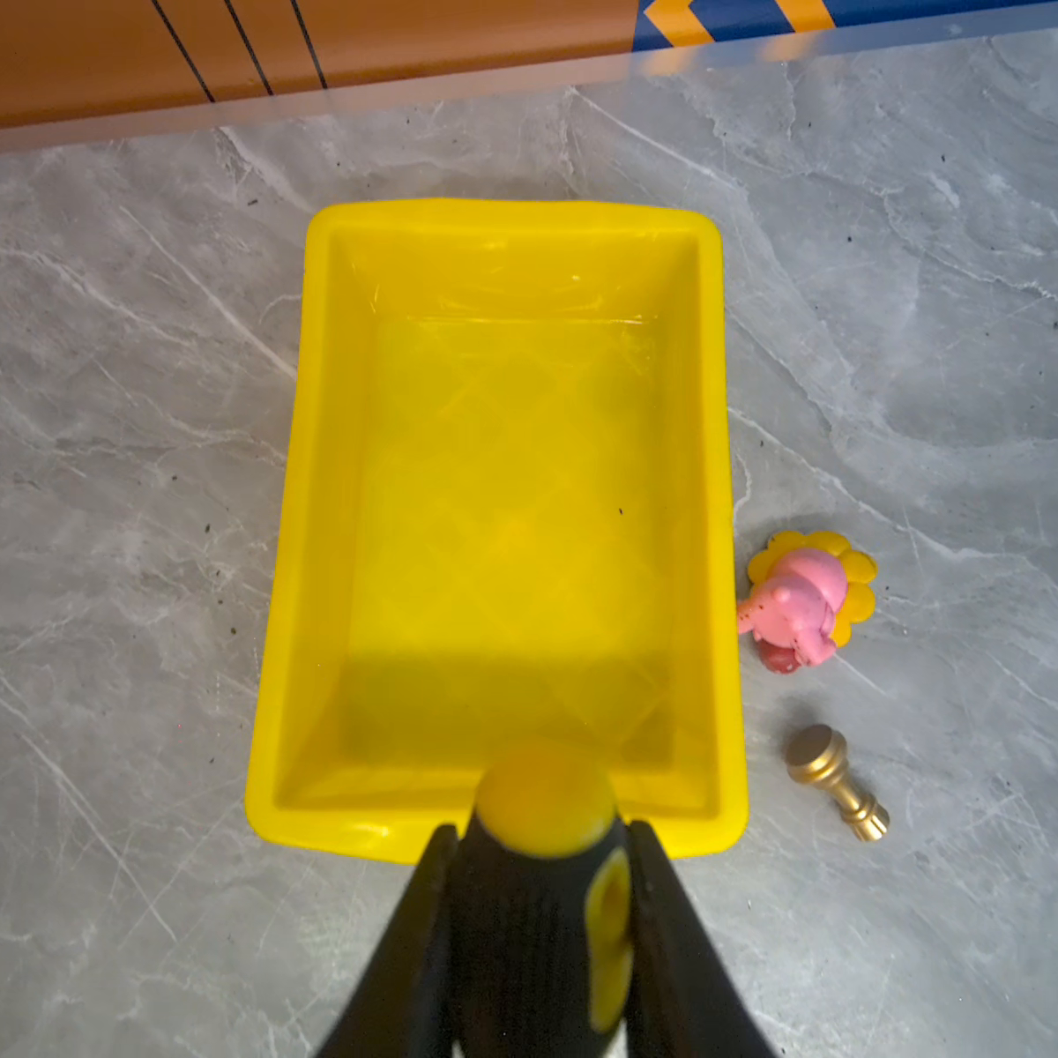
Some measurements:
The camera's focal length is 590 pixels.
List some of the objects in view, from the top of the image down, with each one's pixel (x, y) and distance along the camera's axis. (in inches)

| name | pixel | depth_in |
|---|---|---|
| yellow plastic bin | [506, 519] | 11.9 |
| pink toy figurine | [791, 614] | 10.1 |
| gold metal knob | [816, 756] | 10.3 |

